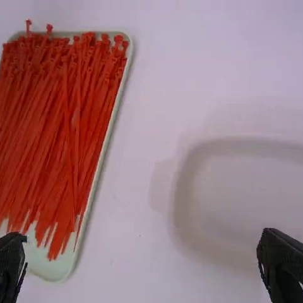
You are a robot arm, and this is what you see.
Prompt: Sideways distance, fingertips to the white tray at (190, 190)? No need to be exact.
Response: Right 0.06 m.

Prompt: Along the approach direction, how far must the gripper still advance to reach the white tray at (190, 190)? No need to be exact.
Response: 0.18 m.

